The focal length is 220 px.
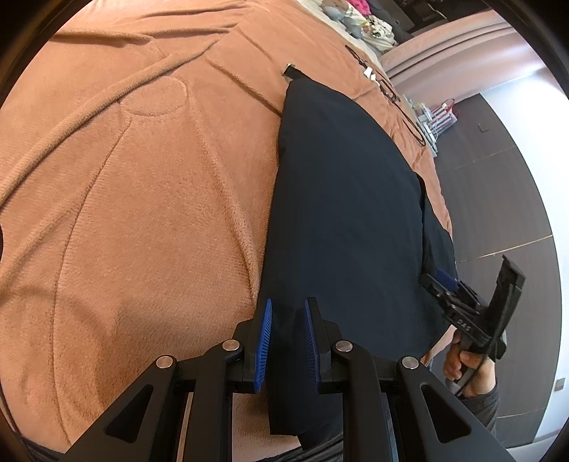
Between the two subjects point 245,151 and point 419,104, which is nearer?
point 245,151

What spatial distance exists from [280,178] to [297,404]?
5.91 inches

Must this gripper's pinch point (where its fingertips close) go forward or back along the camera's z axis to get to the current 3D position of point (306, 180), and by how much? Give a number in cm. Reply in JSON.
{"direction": "forward", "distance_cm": 2.8}

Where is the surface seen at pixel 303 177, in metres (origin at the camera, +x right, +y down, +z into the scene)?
(0.014, -0.052, 0.158)

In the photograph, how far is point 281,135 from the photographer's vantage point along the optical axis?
0.165 meters

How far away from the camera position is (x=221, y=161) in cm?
13.3

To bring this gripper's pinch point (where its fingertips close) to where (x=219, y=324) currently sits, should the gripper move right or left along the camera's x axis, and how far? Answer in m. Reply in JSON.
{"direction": "left", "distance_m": 0.035}

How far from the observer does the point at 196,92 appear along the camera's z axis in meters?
0.131

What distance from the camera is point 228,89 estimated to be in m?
0.152

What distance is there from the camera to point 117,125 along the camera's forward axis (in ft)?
0.299

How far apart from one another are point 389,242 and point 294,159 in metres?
0.125

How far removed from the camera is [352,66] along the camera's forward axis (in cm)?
38.9

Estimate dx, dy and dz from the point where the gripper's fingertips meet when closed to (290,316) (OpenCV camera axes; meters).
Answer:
(0.004, 0.005, -0.006)

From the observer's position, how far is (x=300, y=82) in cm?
19.7

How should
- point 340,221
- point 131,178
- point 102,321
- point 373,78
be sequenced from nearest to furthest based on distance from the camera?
point 102,321 < point 131,178 < point 340,221 < point 373,78

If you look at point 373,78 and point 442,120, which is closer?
point 373,78

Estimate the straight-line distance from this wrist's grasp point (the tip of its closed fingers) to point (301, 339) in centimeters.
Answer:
2.4

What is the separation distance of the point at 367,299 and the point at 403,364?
113 mm

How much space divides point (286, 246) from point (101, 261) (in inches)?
4.18

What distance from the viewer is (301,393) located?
113 mm

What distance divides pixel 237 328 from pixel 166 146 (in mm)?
113

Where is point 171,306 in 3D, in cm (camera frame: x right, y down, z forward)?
(-5.6, 2.9, 9.6)

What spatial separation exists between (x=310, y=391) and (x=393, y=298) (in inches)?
4.93

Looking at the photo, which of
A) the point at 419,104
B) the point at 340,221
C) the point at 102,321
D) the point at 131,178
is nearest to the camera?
the point at 102,321

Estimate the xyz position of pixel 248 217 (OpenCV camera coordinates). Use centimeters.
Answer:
(-2.3, -1.9, 13.6)

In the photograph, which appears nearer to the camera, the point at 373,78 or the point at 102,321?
the point at 102,321

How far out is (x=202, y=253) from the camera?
113mm
